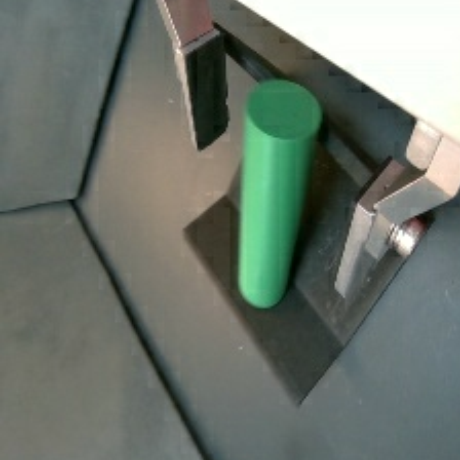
Would you mind estimating how wide the green cylinder is?
Answer:
around 29 millimetres
Checking: how far is the green cylinder from my camera right now?
Answer:
around 132 millimetres
